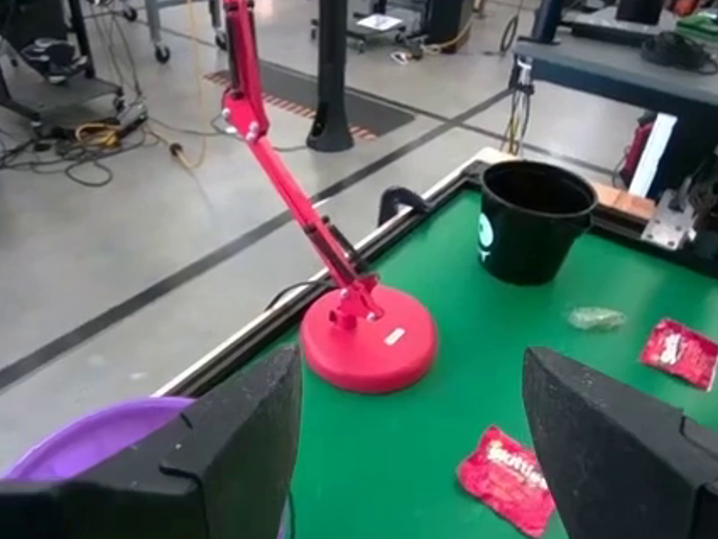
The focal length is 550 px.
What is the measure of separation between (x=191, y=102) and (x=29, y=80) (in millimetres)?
904

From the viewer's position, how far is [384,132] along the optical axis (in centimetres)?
312.5

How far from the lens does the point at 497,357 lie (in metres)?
0.60

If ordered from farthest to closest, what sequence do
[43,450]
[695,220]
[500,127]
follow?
[500,127] > [695,220] > [43,450]

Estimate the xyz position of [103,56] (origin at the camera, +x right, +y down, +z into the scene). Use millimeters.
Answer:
(-1621, -1354, 3485)

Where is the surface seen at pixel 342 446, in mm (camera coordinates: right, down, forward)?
(-15, 162, 498)

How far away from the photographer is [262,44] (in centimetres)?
427.3

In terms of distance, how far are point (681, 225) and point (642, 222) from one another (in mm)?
52

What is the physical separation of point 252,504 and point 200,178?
2708 millimetres

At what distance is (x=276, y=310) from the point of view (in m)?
0.62

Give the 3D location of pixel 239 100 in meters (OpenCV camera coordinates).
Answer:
(-0.115, -0.162, 0.527)

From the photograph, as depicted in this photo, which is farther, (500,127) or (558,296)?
(500,127)

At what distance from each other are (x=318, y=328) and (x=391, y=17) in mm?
4548

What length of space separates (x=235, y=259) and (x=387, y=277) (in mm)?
1517

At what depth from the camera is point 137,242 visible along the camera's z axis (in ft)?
7.19

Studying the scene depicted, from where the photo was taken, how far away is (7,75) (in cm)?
313.5

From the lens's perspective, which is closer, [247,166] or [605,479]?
[605,479]

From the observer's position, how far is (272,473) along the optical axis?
8.5 centimetres

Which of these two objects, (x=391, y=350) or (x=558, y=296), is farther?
(x=558, y=296)

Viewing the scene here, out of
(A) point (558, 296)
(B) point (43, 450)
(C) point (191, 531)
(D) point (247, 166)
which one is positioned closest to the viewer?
(C) point (191, 531)

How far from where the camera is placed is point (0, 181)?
2527 millimetres

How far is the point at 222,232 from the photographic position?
2.28 meters

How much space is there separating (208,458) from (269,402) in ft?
0.06
